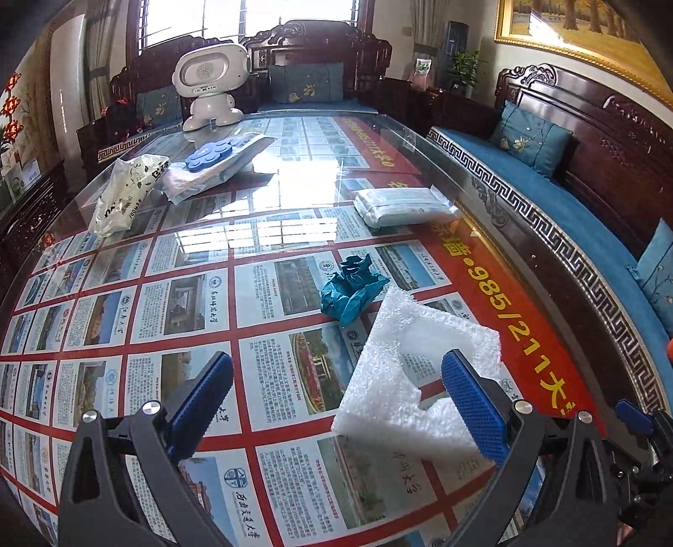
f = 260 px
depth from camera for the surface at (x=316, y=126)
Tell me briefly.
Close to 641 mm.
At what distance from the camera does the surface at (x=287, y=350) appear? Tell me briefly.
Maybe 180 mm.
I need to know which is nearer the camera, the surface at (x=316, y=425) or the surface at (x=434, y=415). Answer in a sentence.
The surface at (x=434, y=415) is nearer.
Can you estimate how far the surface at (x=384, y=447) is from the surface at (x=285, y=432)? Tell me briefly.
approx 62 mm
Is it the surface at (x=285, y=432) or the surface at (x=176, y=177) that's farther from the camera? Tell me briefly.
the surface at (x=176, y=177)
Distance of the surface at (x=384, y=447) from camera < 79 mm?
no
Between the surface at (x=287, y=350) and the surface at (x=176, y=177), how far is it? Answer in a sentence.
That's roughly 303 mm.
